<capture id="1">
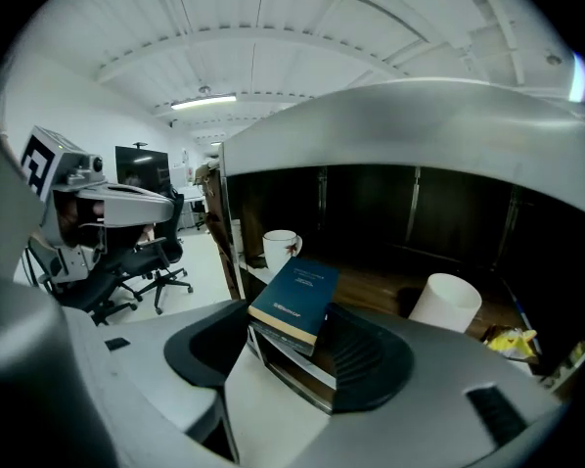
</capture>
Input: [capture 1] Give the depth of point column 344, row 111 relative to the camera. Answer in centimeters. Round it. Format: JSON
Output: {"answer_cm": 11}
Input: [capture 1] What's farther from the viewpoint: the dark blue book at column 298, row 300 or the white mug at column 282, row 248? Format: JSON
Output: {"answer": "white mug"}
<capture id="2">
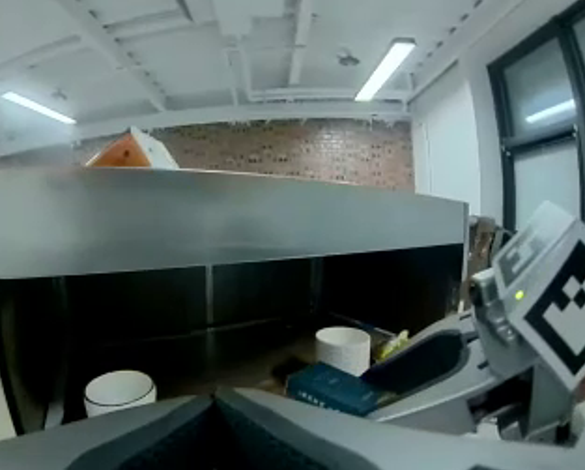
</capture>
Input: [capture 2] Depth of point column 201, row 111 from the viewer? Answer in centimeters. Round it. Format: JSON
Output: {"answer_cm": 369}
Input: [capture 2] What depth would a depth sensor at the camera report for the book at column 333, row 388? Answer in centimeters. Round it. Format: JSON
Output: {"answer_cm": 22}
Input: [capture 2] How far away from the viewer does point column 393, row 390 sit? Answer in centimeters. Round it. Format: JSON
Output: {"answer_cm": 24}
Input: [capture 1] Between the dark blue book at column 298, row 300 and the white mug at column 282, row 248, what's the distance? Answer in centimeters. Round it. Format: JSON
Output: {"answer_cm": 20}
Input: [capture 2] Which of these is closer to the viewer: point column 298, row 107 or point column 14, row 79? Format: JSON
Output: {"answer": "point column 14, row 79"}
